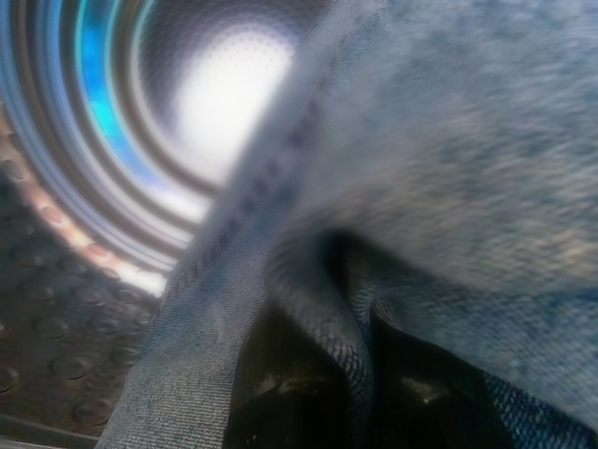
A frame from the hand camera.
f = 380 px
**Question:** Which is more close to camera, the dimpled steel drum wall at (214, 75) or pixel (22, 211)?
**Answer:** pixel (22, 211)

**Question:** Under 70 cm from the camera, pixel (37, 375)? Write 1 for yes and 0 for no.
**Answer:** 1

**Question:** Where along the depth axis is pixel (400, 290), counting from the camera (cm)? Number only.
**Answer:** 6.2

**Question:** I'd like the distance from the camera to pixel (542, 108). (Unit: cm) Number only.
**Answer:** 6.0

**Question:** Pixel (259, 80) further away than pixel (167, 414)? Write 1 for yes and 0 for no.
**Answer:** 1

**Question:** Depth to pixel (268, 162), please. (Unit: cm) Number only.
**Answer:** 10.1

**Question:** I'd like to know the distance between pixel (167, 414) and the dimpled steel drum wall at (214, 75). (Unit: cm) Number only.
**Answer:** 50.8

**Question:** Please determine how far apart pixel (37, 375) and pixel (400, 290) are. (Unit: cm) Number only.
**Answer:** 38.5

